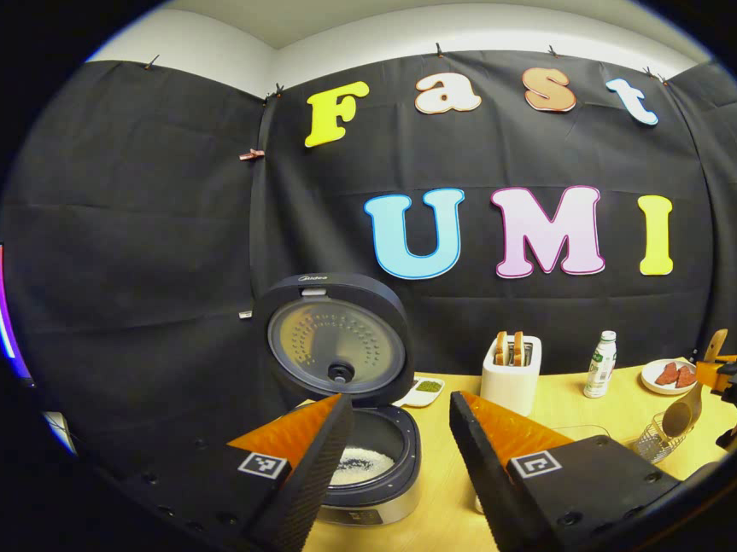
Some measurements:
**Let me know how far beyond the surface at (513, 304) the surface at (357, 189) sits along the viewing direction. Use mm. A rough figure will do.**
The surface at (357, 189) is 164mm farther back.

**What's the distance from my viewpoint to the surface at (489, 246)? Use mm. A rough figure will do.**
Around 760mm.

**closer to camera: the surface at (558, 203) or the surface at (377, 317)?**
The surface at (377, 317), by the look of it.

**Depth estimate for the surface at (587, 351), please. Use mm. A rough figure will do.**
Depth: 648mm.

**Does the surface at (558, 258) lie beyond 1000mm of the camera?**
no

